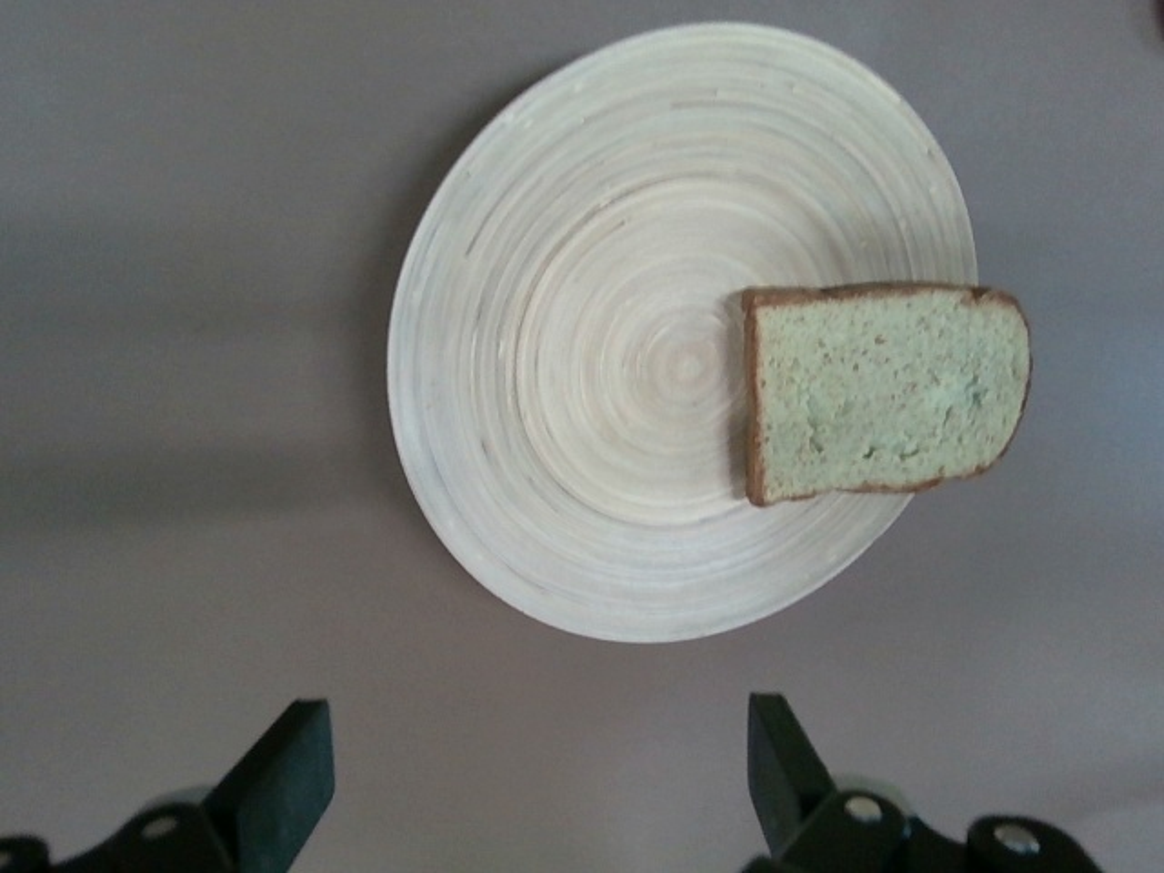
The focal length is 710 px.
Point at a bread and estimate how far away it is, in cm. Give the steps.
Position in the image: (892, 386)
Edge pixels: (749, 397), (1029, 384)
Size in the image = √((1029 − 749)² + (397 − 384)²) = 280 px
True size ≈ 14.5 cm
Depth = focal length × true size ÷ size in the image = 710 × 14.5 ÷ 280 = 36.8 cm
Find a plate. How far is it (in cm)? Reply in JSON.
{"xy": [693, 164], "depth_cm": 32.1}
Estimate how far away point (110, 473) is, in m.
0.309
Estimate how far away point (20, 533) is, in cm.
30.8
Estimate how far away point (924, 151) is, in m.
0.331
